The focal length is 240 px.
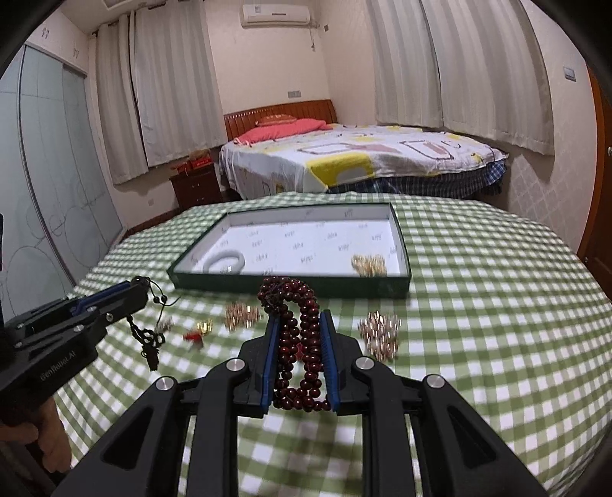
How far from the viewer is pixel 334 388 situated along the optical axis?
0.223 ft

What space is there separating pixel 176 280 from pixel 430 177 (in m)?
0.913

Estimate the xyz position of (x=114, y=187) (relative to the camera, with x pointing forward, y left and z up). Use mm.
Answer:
(1917, 2033, 833)

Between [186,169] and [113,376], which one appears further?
[186,169]

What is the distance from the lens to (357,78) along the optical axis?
1899mm

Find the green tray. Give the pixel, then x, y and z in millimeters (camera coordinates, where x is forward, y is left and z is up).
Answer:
(306, 248), at (360, -13, 21)

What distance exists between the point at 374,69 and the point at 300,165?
1894mm

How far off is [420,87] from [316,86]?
156.8 cm

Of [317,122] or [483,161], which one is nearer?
[483,161]

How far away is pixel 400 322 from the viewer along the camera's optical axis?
21.7cm

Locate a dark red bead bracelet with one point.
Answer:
(294, 337)

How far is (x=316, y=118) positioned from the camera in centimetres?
248.6

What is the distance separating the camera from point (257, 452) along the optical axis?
0.133 metres

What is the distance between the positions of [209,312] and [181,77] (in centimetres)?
262.8

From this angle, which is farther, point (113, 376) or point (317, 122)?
point (317, 122)

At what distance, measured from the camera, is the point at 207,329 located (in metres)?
0.250

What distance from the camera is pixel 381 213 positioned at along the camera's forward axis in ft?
1.295

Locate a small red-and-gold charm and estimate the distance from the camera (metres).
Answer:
(199,332), 0.237 metres

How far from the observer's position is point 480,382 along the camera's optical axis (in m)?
0.136

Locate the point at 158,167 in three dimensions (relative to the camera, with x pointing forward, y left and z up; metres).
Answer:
(2.047, 1.498, 1.023)
